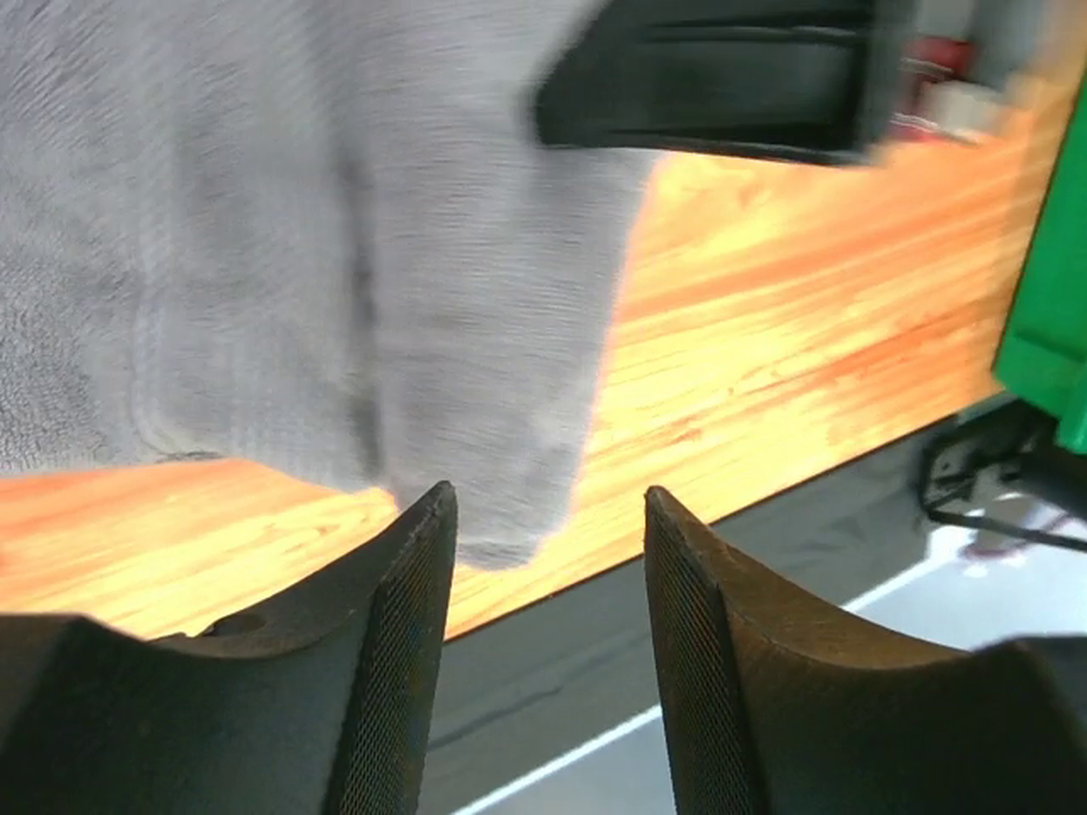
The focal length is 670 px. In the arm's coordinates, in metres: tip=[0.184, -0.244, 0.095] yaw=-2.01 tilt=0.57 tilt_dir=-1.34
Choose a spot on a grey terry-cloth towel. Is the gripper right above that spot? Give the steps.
Grey terry-cloth towel: at (296, 247)
Where the gripper would land: (478, 414)
Error right in the picture ≈ -0.036 m
Error up in the picture ≈ 0.045 m
Picture right, in the arm's axes = (cos(yaw), sin(yaw)) = (cos(-2.01), sin(-2.01)) = (-0.425, -0.905)
Picture up, in the arm's axes = (-sin(yaw), cos(yaw)) = (0.905, -0.425)
Move = error right × picture right + error up × picture up = -0.036 × (-0.425, -0.905) + 0.045 × (0.905, -0.425) = (0.056, 0.013) m
Goal = tip + move = (0.184, -0.244) + (0.056, 0.013) = (0.240, -0.231) m
Distance to move = √(0.056² + 0.013²) = 0.057 m
Lined up (within 0.02 m)? 0.057 ≥ 0.02, so no
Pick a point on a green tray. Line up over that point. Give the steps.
Green tray: at (1043, 348)
Where the gripper would land: (478, 414)
Error right in the picture ≈ 0.316 m
Error up in the picture ≈ -0.046 m (measured parallel to the ground, though from here the point appears above the landing spot)
Picture right, in the arm's axes = (cos(yaw), sin(yaw)) = (cos(-2.01), sin(-2.01)) = (-0.425, -0.905)
Picture up, in the arm's axes = (-sin(yaw), cos(yaw)) = (0.905, -0.425)
Move = error right × picture right + error up × picture up = 0.316 × (-0.425, -0.905) + (-0.046) × (0.905, -0.425) = (-0.176, -0.266) m
Goal = tip + move = (0.184, -0.244) + (-0.176, -0.266) = (0.008, -0.510) m
Distance to move = √((-0.176)² + (-0.266)²) = 0.319 m
Lined up before moving (within 0.02 m)? 0.319 ≥ 0.02, so no
